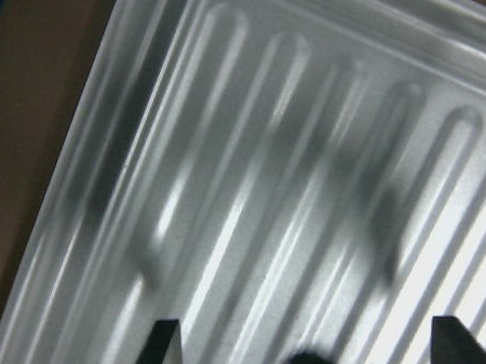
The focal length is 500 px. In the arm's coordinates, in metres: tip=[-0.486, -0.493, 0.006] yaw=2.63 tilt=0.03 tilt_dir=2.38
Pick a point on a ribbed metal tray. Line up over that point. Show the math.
Ribbed metal tray: pixel (356, 156)
Spot straight below the gripper: (300, 320)
Gap right in the image ≈ 0.019 m
Gap up in the image ≈ 0.056 m
Image right, in the arm's axes = (cos(yaw), sin(yaw)) = (cos(2.63), sin(2.63)) = (-0.872, 0.490)
Image up, in the arm's axes = (-sin(yaw), cos(yaw)) = (-0.490, -0.872)
Move = gap right * image right + gap up * image up = 0.019 * (-0.872, 0.490) + 0.056 * (-0.490, -0.872) = (-0.044, -0.040) m
New position = tip + move = (-0.486, -0.493) + (-0.044, -0.040) = (-0.530, -0.533) m
Length of the move = sqrt((-0.044)^2 + (-0.040)^2) = 0.059 m
Lined up to begin with (within 0.02 m)? 0.059 >= 0.02, so no
